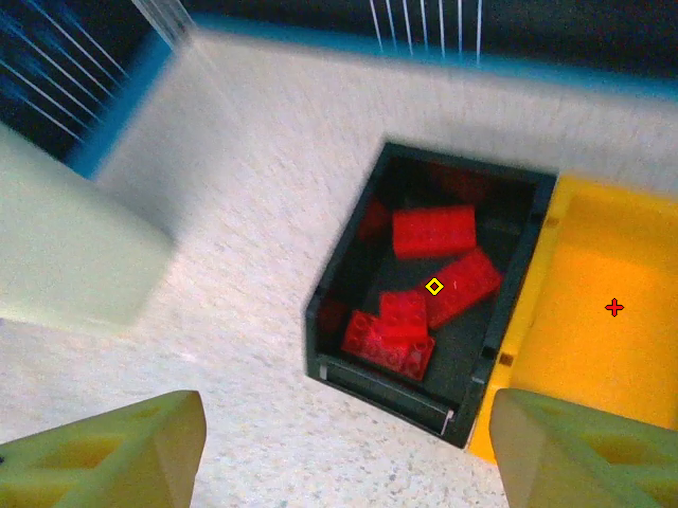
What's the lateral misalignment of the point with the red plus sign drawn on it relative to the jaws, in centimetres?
19.2 centimetres right

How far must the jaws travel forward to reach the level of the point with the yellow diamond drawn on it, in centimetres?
20.1 centimetres

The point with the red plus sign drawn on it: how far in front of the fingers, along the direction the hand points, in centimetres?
17.8 centimetres

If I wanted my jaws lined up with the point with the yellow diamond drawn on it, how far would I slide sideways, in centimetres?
6.8 centimetres right

